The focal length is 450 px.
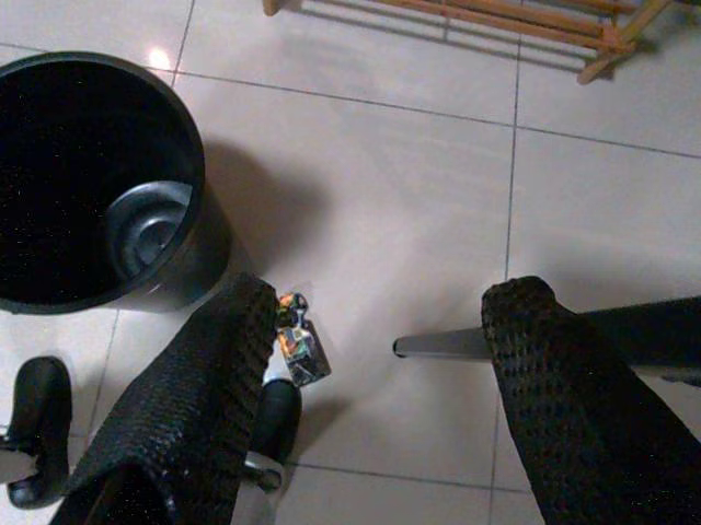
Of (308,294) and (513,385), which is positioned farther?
(308,294)

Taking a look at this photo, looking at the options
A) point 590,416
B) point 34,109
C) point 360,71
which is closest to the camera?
point 590,416

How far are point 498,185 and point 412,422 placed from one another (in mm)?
387

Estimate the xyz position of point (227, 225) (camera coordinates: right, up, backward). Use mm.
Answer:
(-171, 49, -630)

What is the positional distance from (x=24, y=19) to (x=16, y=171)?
0.400m

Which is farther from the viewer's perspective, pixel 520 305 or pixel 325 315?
pixel 325 315

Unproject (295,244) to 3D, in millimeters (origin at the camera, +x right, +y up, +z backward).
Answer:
(-79, 24, -669)

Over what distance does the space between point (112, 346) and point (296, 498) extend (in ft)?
1.091

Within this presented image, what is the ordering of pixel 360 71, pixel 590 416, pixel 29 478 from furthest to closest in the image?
pixel 360 71 > pixel 29 478 > pixel 590 416

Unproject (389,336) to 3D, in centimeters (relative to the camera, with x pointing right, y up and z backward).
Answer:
(6.2, -11.2, -65.2)

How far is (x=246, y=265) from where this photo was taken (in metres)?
0.663

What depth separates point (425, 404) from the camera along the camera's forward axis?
24.76 inches

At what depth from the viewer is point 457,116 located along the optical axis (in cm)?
71.9

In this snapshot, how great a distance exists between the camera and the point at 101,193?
621mm

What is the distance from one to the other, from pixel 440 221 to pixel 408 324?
16.7cm

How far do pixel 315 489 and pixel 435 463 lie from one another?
17.1 centimetres

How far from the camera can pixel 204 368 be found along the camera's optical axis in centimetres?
6.5

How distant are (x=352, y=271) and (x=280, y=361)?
16.7 centimetres

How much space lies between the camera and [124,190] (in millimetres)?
651

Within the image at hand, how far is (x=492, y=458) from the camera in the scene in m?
0.631

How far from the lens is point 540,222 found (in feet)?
2.270

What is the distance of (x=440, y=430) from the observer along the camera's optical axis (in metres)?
0.623

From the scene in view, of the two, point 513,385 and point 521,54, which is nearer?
point 513,385
